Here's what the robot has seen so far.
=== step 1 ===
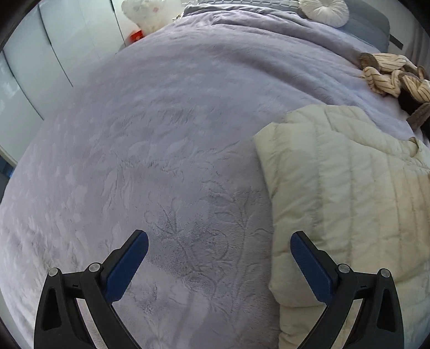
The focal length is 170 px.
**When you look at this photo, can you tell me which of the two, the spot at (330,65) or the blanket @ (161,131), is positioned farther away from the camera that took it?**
the spot at (330,65)

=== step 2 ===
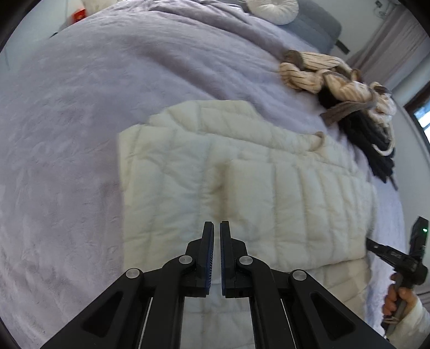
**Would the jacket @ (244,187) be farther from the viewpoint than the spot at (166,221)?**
yes

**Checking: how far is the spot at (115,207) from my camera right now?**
about 152 millimeters

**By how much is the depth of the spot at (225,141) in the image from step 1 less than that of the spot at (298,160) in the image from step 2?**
48 millimeters

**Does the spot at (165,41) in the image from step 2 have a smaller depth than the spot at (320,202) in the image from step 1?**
no

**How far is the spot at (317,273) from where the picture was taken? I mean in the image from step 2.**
about 160 millimeters

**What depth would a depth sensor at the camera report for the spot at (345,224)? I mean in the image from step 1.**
about 108 millimeters

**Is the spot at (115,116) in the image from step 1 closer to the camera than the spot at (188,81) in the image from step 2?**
yes

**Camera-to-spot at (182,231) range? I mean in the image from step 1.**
about 140 millimeters

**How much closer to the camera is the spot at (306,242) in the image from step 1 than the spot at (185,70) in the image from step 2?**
202 millimeters

